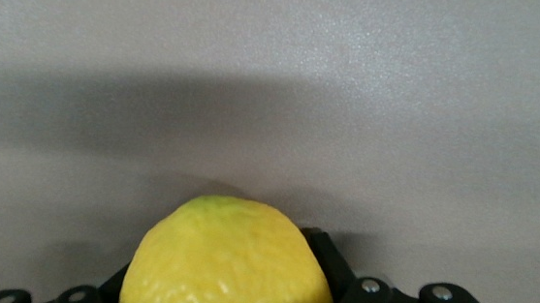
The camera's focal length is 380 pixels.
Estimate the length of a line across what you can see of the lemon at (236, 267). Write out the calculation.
Actual size ≈ 5.5 cm
Edge pixels: (129, 267), (320, 267)
Size in the image = 320 − 129 = 191 px
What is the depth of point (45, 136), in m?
0.141
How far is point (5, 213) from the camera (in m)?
0.143
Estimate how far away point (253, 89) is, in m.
0.140
